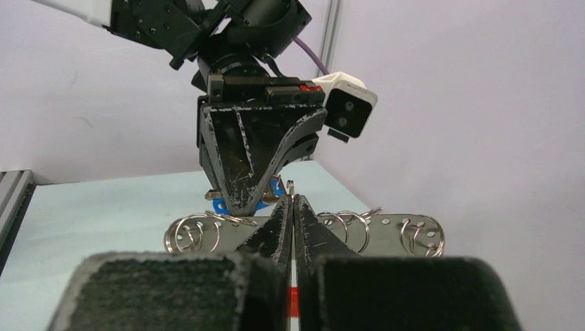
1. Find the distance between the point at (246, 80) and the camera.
223 millimeters
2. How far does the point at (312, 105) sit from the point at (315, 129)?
20 millimeters
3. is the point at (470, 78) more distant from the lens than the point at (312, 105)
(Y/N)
Y
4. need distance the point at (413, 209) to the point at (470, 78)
281 millimeters
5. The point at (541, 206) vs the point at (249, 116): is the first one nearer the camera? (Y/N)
N
